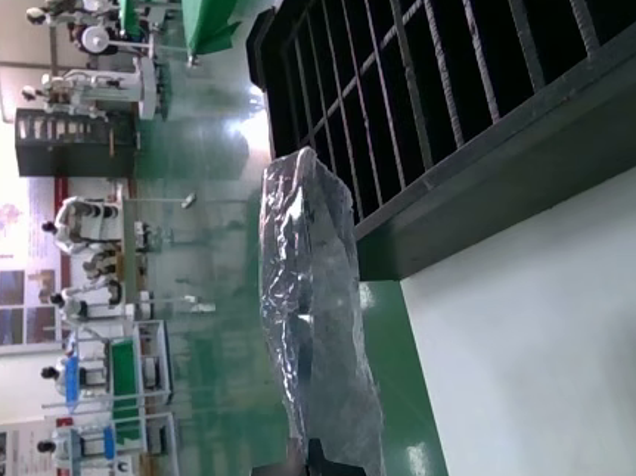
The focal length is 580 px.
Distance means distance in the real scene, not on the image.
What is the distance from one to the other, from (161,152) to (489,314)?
6882 millimetres

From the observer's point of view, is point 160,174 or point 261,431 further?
point 160,174

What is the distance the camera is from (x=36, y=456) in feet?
23.18

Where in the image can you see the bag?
(316, 310)

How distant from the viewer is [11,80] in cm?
809.7

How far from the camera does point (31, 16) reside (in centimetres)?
596.5

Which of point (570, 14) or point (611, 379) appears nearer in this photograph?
point (570, 14)

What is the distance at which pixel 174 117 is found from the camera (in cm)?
626.1

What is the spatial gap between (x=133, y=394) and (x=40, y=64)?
4.87 m

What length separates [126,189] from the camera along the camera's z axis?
878.4cm

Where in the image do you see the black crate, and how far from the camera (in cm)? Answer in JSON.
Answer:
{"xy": [478, 59], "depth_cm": 40.2}

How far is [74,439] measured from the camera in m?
6.47

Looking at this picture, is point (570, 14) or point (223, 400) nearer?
point (570, 14)

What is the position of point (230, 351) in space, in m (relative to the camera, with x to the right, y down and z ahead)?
(-0.685, 0.889, 4.498)

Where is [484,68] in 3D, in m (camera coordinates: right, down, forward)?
(0.111, -0.114, 0.395)

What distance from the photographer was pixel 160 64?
22.717 feet

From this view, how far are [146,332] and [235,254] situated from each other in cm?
346.7

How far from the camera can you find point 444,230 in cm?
54.0

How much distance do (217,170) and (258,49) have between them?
13.505ft
